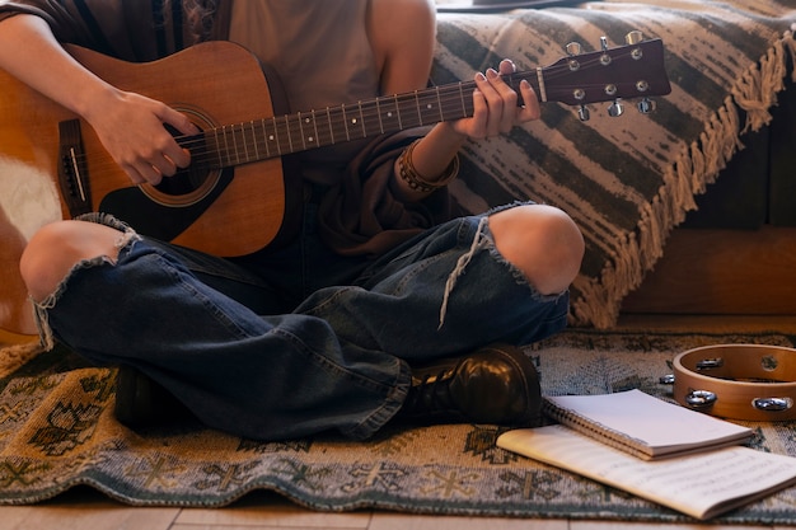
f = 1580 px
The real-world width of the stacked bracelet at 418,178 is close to 7 centimetres.
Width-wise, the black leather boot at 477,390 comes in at 9 centimetres.
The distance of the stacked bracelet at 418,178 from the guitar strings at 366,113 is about 14 centimetres.
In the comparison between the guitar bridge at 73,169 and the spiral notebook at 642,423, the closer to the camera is the spiral notebook.
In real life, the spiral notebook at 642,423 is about 25 centimetres long.
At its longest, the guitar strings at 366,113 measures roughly 76 centimetres.
